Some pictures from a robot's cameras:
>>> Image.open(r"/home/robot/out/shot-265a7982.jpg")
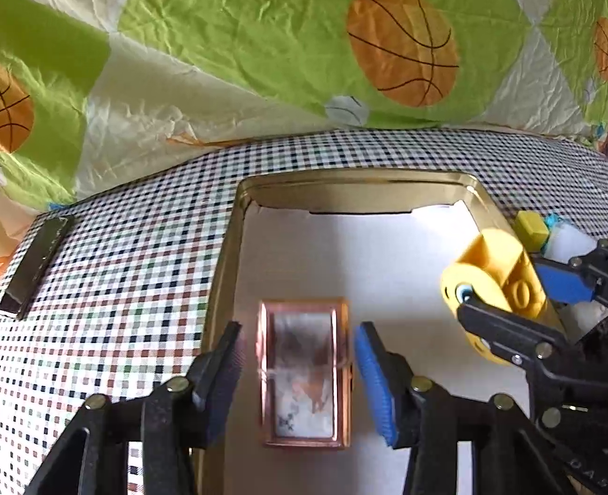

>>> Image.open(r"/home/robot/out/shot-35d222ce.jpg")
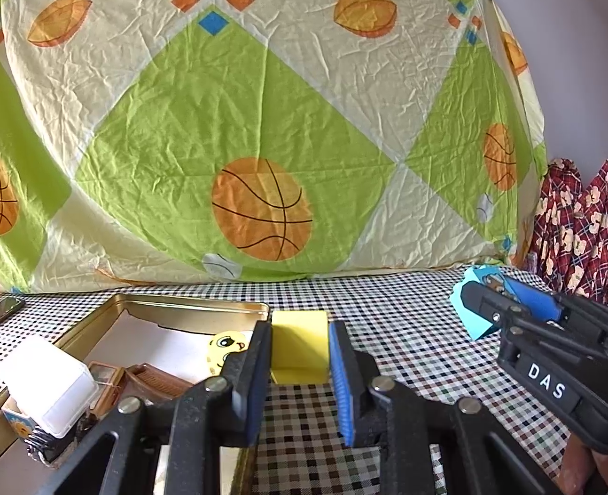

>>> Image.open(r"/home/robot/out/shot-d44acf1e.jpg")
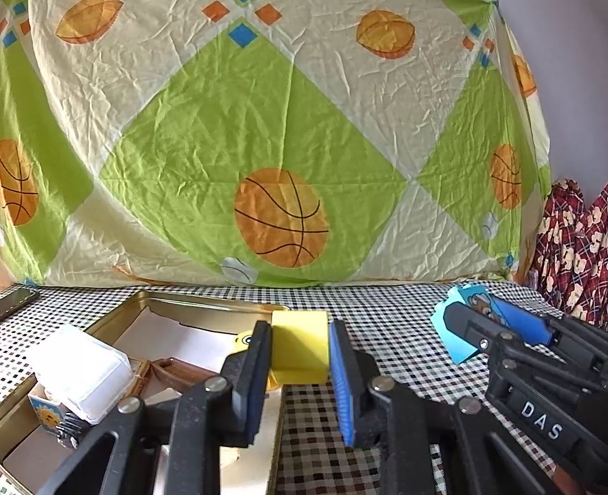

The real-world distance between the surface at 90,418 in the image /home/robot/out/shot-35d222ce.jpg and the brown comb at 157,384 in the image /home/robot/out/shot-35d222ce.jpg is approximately 6.5 centimeters.
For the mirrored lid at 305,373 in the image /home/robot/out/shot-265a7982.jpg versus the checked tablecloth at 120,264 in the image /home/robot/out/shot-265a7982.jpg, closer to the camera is the mirrored lid.
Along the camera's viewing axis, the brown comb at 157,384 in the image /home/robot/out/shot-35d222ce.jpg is 18.7 centimeters out.
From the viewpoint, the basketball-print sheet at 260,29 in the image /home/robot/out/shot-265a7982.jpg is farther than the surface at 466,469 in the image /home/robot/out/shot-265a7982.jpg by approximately 12.0 centimeters.
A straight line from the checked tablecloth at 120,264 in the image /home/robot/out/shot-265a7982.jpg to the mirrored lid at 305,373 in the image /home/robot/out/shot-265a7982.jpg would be 21.8 centimeters long.
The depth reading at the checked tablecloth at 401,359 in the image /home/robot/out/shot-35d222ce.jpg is 28.4 centimeters.
